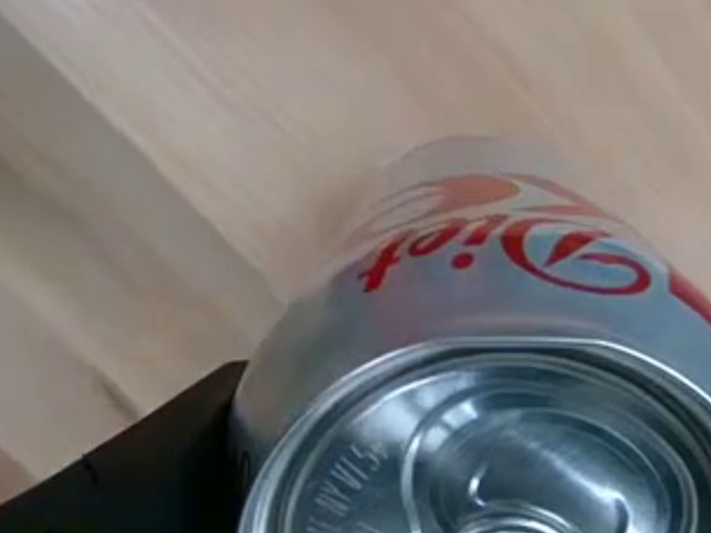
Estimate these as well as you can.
Q: What's the camera depth reading for point (347, 414) in centimetres?
A: Around 6.8cm
Q: Say whether point (518, 347) sits closer to the lens than point (90, 319) does.
A: Yep
Q: Who's farther from the camera here, point (405, 520) or point (73, 365)?
A: Point (73, 365)
Q: I'm wondering how far point (73, 365) is from point (405, 520). [centimetres]
A: Around 20.9cm
